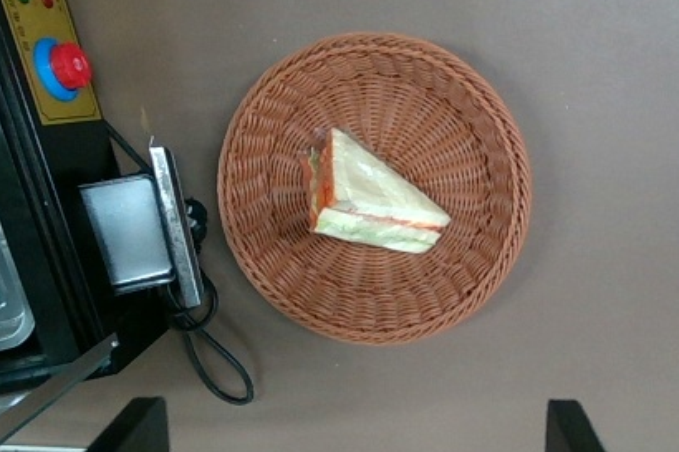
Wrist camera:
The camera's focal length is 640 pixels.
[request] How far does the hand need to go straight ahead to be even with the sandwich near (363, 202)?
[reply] approximately 14.6 in
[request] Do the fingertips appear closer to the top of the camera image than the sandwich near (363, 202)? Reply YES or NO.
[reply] NO
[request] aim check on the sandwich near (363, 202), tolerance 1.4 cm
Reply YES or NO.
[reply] NO
